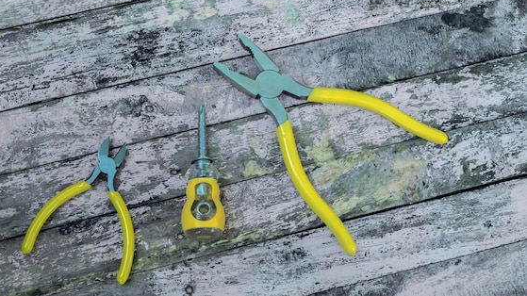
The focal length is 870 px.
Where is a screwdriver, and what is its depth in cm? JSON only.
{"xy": [203, 194], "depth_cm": 64.0}
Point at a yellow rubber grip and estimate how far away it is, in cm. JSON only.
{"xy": [378, 109], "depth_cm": 65.7}
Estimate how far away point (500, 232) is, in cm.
66.6
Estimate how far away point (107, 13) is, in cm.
69.9
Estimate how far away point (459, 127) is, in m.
0.680
